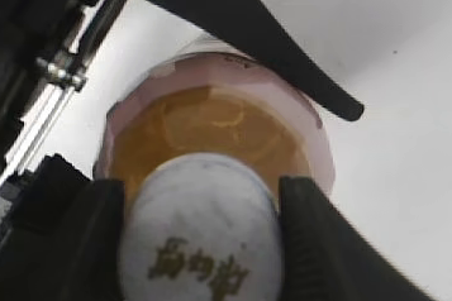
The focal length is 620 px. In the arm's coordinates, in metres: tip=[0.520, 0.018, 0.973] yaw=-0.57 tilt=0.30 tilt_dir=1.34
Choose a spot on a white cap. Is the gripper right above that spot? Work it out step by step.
White cap: at (201, 245)
Spot straight below the gripper: (203, 227)
Error right in the picture ≈ 0.001 m
Error up in the picture ≈ 0.002 m
Picture right, in the arm's axes = (cos(yaw), sin(yaw)) = (cos(-0.57), sin(-0.57)) = (0.842, -0.540)
Picture up, in the arm's axes = (-sin(yaw), cos(yaw)) = (0.540, 0.842)
Move = error right × picture right + error up × picture up = 0.001 × (0.842, -0.540) + 0.002 × (0.540, 0.842) = (0.002, 0.001) m
Target = tip + move = (0.520, 0.018) + (0.002, 0.001) = (0.522, 0.019) m
Distance to move = √(0.002² + 0.001²) = 0.002 m
Lined up (within 0.02 m)? 0.002 < 0.02, so yes
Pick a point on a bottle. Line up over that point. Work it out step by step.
Bottle: at (201, 139)
Spot straight below the gripper: (203, 227)
Error right in the picture ≈ -0.003 m
Error up in the picture ≈ 0.011 m
Picture right, in the arm's axes = (cos(yaw), sin(yaw)) = (cos(-0.57), sin(-0.57)) = (0.842, -0.540)
Picture up, in the arm's axes = (-sin(yaw), cos(yaw)) = (0.540, 0.842)
Move = error right × picture right + error up × picture up = -0.003 × (0.842, -0.540) + 0.011 × (0.540, 0.842) = (0.003, 0.011) m
Target = tip + move = (0.520, 0.018) + (0.003, 0.011) = (0.523, 0.029) m
Distance to move = √(0.003² + 0.011²) = 0.011 m
Already lined up (within 0.02 m)? 0.011 < 0.02, so yes
